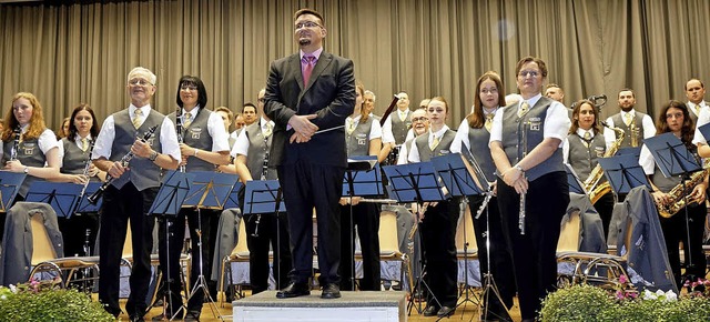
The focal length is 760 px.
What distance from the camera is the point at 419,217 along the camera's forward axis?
6.23m

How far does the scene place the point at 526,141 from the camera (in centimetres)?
481

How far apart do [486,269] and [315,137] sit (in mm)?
2406

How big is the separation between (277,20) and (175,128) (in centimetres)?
651

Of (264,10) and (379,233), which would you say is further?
(264,10)

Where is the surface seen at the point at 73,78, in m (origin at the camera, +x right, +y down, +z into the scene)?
(-4.74, -1.39, 12.83)

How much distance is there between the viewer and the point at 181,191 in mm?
5402

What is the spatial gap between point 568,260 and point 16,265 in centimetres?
398

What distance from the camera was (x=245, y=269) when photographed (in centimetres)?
741

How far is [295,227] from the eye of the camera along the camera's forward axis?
4090 mm

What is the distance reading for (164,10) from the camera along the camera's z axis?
12625mm

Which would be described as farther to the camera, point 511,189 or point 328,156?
point 511,189

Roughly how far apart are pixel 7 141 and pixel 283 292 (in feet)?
12.2

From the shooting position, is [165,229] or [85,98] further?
[85,98]

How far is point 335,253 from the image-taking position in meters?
4.11

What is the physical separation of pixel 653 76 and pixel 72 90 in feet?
30.4

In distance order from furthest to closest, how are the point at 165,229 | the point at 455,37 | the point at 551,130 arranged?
the point at 455,37, the point at 165,229, the point at 551,130

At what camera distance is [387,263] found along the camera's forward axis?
305 inches

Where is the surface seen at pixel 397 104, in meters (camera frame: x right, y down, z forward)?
(0.56, -0.74, 9.99)

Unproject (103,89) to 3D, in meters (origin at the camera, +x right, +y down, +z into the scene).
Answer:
(-4.21, -1.20, 12.77)

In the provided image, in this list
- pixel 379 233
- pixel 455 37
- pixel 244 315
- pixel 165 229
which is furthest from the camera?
pixel 455 37

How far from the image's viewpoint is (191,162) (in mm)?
6184

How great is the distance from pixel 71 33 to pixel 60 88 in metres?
0.94
